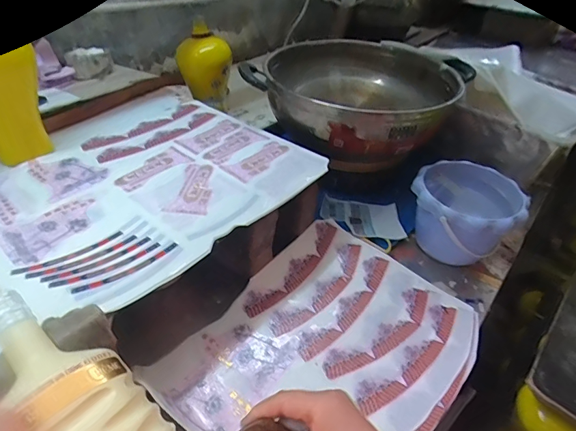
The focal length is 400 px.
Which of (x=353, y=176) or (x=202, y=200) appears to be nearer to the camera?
(x=202, y=200)

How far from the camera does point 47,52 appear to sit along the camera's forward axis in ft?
2.58

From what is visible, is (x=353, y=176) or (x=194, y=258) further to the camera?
(x=353, y=176)

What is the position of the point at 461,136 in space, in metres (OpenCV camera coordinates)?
(0.355, -0.163, 0.823)

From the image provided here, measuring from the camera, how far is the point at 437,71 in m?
0.76

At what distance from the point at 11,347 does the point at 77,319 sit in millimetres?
47

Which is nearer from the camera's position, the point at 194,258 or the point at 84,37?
the point at 194,258

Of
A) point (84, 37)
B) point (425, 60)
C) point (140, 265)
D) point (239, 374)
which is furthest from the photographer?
point (84, 37)

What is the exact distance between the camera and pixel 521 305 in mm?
1073

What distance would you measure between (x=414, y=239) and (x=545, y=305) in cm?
63.4

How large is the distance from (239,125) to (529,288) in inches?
34.85

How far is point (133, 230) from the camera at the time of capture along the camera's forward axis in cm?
45.7

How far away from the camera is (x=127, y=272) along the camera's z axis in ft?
1.34

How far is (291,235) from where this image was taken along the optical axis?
595 mm

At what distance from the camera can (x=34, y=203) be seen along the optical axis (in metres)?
0.49

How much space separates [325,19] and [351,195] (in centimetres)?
95.9

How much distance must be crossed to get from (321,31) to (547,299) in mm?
1133

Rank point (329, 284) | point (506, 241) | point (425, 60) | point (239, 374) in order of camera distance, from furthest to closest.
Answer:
point (425, 60) > point (506, 241) > point (329, 284) > point (239, 374)

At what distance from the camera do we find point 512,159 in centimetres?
80.6

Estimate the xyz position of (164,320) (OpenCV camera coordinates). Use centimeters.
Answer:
(-16.1, 13.7, 52.4)

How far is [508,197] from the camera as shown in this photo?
24.73 inches

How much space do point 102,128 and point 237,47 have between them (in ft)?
2.54

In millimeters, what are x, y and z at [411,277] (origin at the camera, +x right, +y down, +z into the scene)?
(186, 93, 605)
